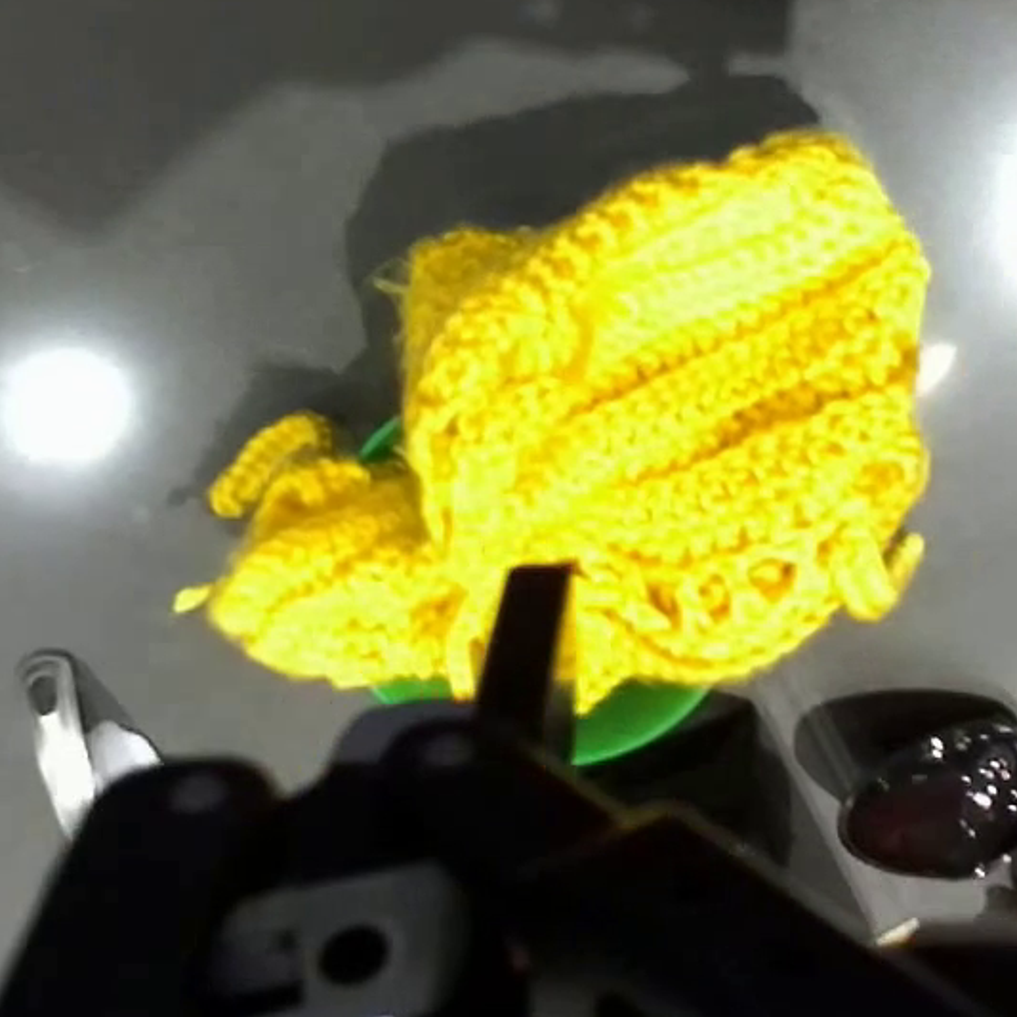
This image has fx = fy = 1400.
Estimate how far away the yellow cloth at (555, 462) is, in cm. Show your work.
Physical span ≈ 18.3 cm
Edge pixels: (238, 551), (916, 362)
Span in the image = √((916 - 238)² + (551 - 362)²) = 704 px
Depth = focal length · physical span / span in the image = 1400 · 18.3 / 704 = 36.4 cm
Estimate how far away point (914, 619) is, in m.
0.441
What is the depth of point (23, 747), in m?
0.476
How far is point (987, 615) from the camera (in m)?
0.439
